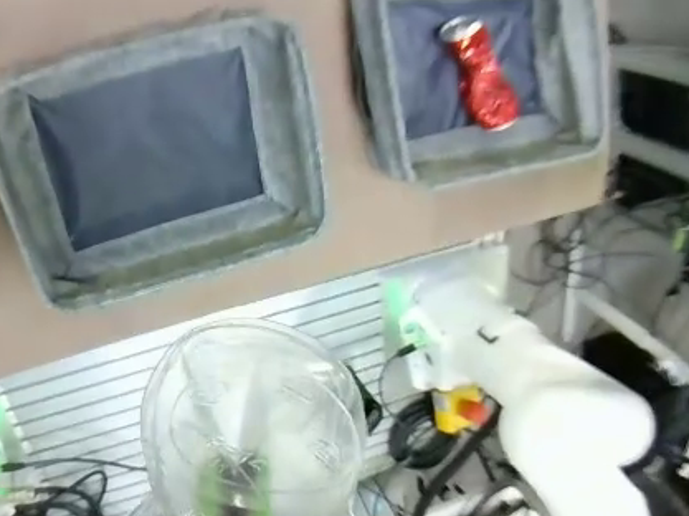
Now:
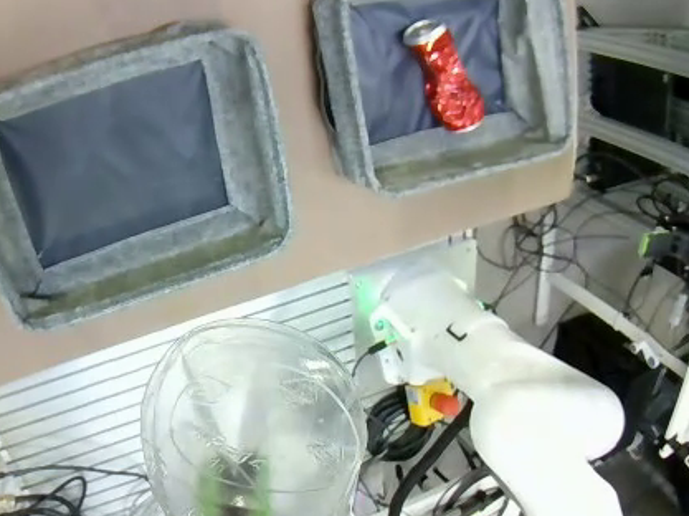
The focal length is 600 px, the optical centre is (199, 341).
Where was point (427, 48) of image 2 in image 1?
[462, 45]
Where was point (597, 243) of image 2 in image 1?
[624, 261]
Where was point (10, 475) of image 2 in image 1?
[31, 466]
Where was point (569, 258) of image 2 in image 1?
[596, 276]
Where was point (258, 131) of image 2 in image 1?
[296, 119]
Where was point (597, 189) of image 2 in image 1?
[625, 205]
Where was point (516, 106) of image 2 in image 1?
[549, 107]
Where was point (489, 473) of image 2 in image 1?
[512, 483]
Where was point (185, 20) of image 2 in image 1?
[226, 6]
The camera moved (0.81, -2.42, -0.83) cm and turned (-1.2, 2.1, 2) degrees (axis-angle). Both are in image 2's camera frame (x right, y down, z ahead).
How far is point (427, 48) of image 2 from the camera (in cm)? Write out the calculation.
Same point in image 1: (462, 45)
Lens distortion: too large to triangulate
Depth by eye: about 53.3 cm
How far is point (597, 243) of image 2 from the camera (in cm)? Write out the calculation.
Same point in image 1: (624, 261)
Lens distortion: too large to triangulate
Depth by eye: about 201.6 cm
